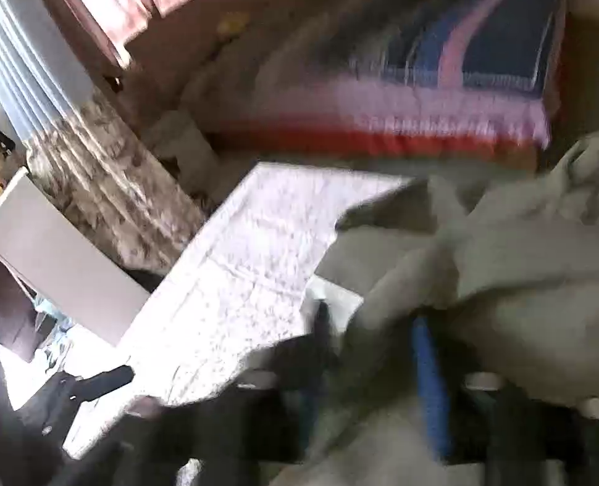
The surface at x=323, y=177 and the surface at x=102, y=206: which is further from the camera?
The surface at x=102, y=206.
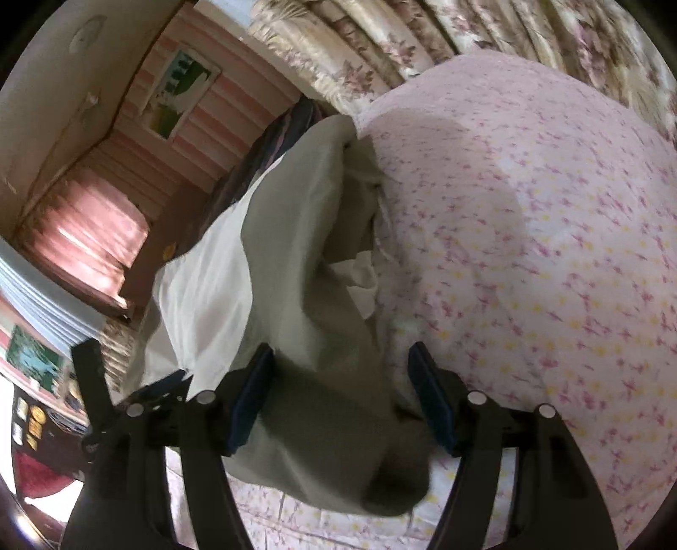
The surface at x=440, y=214 and the surface at x=361, y=213: which is further from the camera?
The surface at x=361, y=213.
